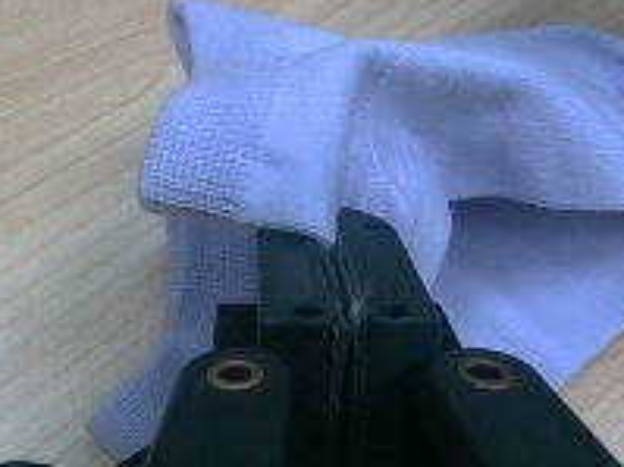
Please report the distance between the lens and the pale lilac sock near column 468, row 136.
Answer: 0.132 meters
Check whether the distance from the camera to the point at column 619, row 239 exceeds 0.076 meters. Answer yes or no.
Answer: yes
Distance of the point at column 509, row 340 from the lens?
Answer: 0.169 meters
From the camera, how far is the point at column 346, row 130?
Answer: 0.114 meters
